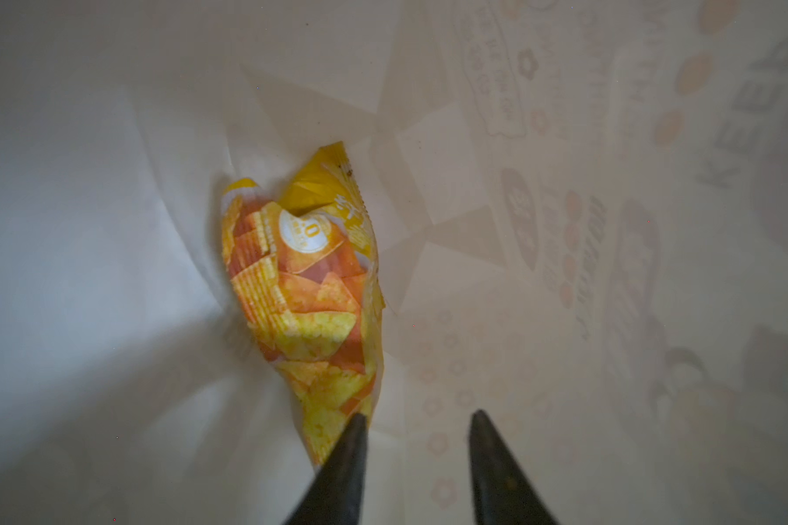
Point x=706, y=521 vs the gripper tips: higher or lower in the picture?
lower
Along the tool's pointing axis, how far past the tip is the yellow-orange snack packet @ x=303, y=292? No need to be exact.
0.05 m
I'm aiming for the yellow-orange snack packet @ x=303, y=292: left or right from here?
left
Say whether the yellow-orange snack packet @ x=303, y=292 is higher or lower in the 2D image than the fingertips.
higher
